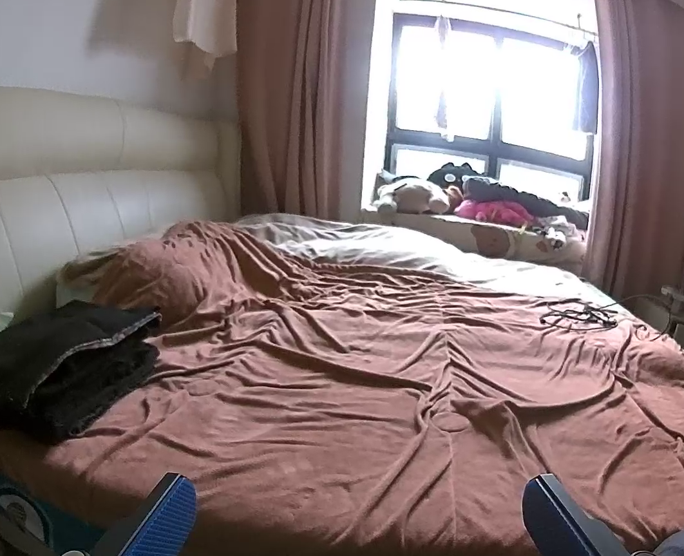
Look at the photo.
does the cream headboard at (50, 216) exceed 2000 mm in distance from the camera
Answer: No.
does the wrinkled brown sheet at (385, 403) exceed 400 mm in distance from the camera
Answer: Yes.
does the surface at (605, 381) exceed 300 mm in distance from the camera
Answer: Yes.
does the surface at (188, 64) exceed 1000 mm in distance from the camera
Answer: Yes.
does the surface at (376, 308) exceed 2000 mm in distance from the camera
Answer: No.
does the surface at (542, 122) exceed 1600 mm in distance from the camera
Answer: Yes.
